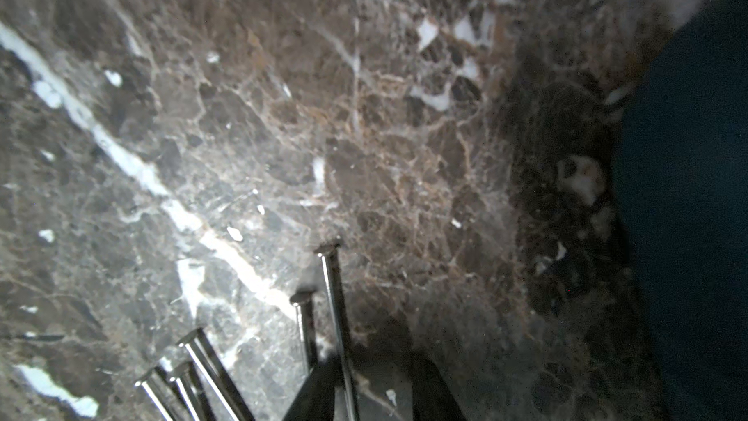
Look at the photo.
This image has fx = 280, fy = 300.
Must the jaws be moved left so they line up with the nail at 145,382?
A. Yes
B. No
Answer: A. Yes
